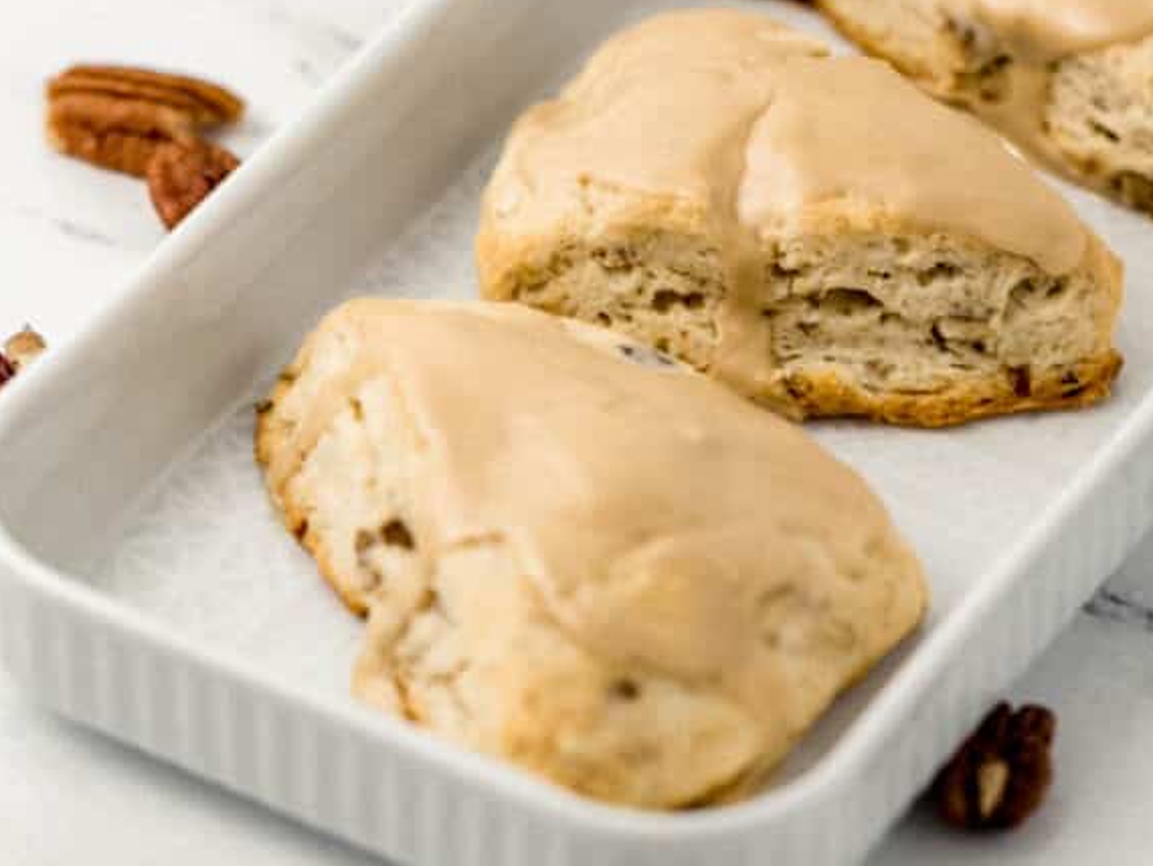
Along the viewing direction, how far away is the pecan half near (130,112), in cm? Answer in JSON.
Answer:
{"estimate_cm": 75.5}
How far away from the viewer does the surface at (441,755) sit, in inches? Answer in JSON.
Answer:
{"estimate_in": 24.6}
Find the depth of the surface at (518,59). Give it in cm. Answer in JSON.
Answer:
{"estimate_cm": 75.4}
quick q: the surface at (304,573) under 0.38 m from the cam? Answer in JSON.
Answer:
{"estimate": false}
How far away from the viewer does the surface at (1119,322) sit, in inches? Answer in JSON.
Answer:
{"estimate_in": 28.5}
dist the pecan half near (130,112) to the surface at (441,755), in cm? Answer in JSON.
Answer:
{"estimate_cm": 15.9}
